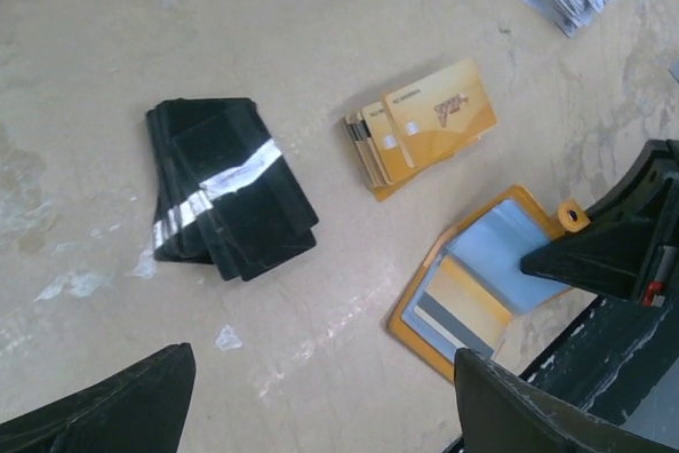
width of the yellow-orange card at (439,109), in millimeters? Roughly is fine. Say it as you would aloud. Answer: Fifty-four millimetres
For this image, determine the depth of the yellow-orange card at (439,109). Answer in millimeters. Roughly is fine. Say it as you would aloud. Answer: Three hundred fifty-four millimetres
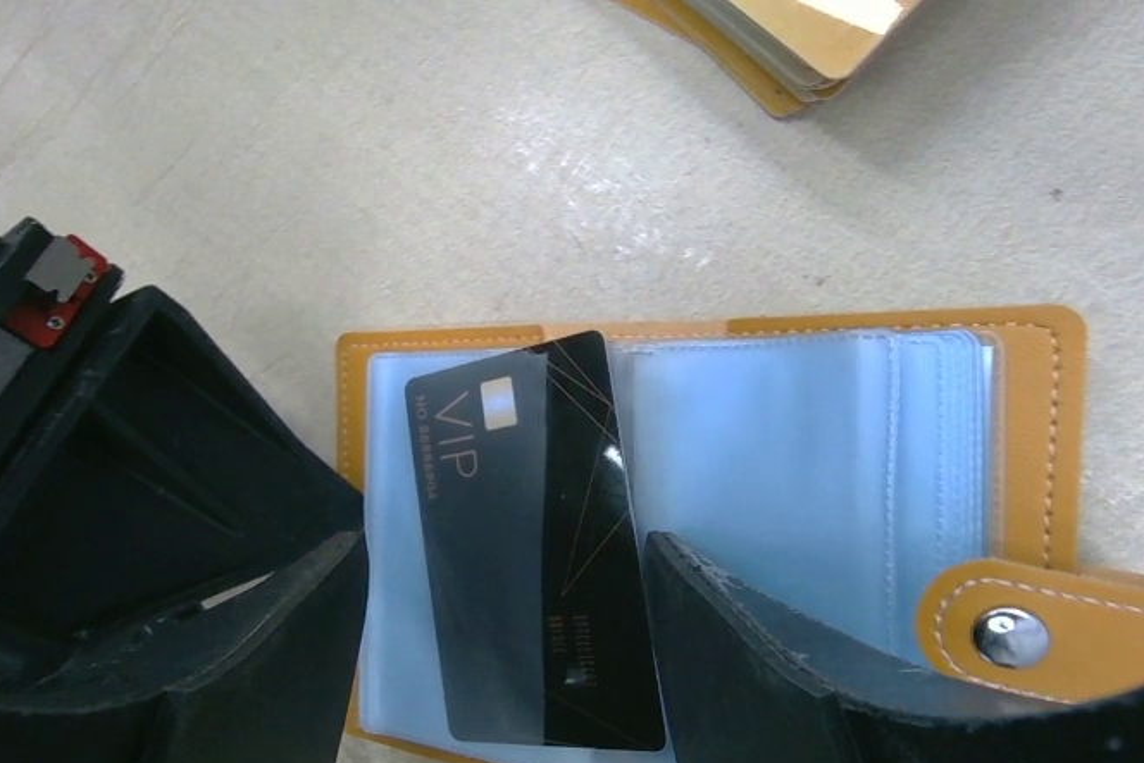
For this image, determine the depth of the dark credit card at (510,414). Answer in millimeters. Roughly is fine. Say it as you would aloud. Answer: One hundred fifty-six millimetres
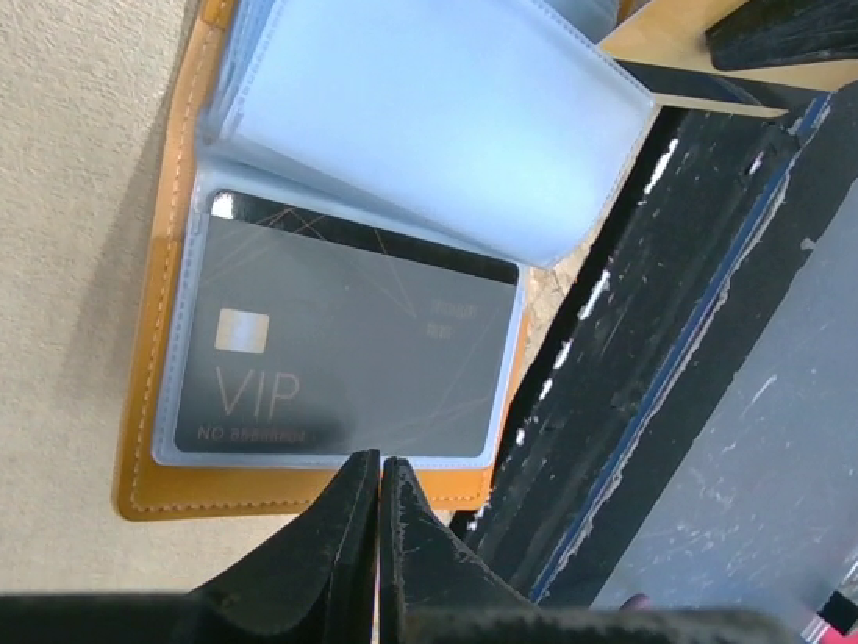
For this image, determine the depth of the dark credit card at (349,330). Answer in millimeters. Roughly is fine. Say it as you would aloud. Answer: One hundred fifty-two millimetres
